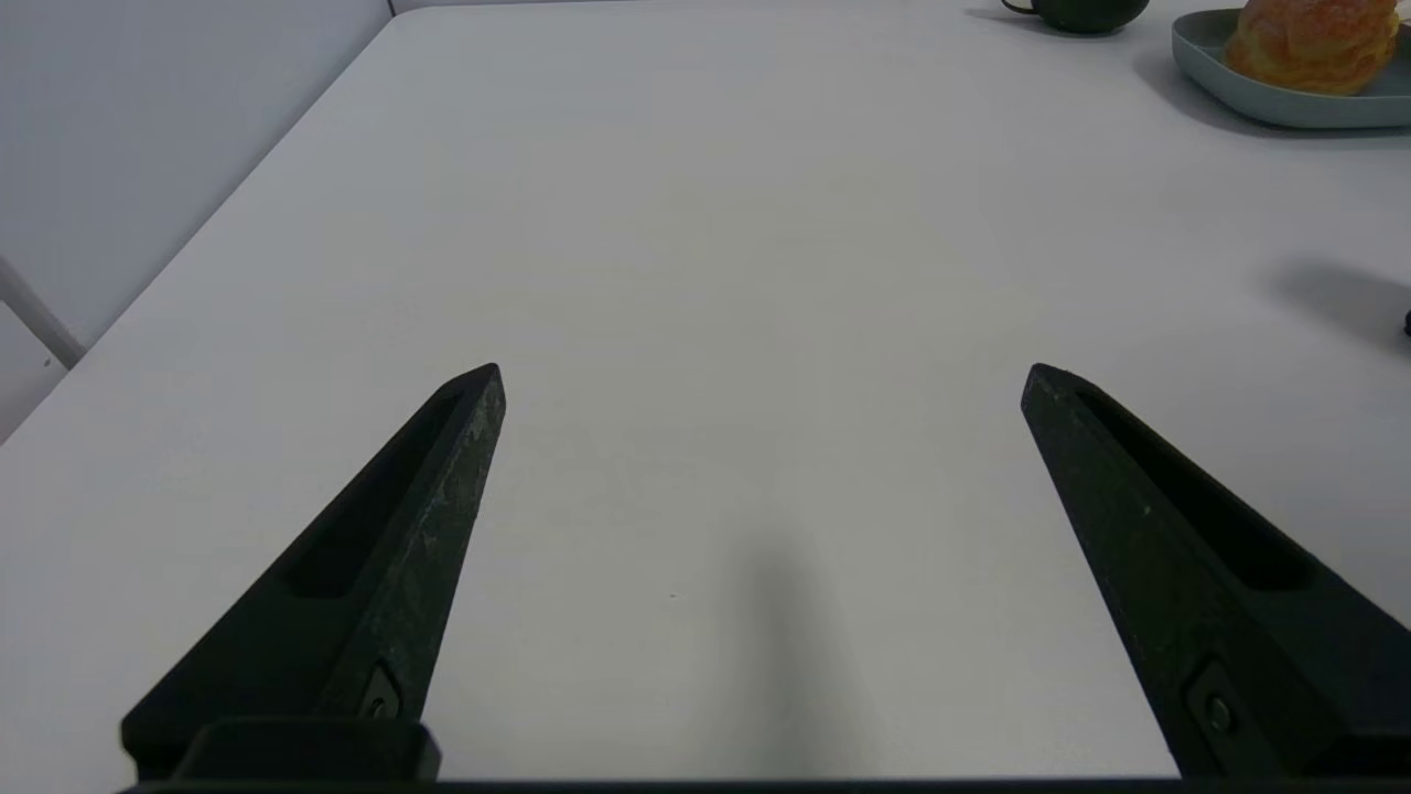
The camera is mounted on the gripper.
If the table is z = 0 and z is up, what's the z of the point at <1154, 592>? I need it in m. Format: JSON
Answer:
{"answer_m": 0.093}
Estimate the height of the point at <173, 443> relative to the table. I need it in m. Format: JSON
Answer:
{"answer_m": 0.000}
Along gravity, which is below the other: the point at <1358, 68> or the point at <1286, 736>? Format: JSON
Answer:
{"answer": "point at <1358, 68>"}
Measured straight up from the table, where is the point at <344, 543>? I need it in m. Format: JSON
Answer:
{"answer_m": 0.105}
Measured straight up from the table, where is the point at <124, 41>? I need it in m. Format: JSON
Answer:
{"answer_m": 0.074}
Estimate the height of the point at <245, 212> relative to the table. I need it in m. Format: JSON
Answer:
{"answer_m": 0.000}
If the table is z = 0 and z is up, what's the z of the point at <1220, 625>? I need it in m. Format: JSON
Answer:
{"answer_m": 0.102}
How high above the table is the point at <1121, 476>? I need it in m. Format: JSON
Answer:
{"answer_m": 0.098}
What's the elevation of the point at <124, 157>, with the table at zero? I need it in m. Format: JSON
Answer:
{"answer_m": 0.040}
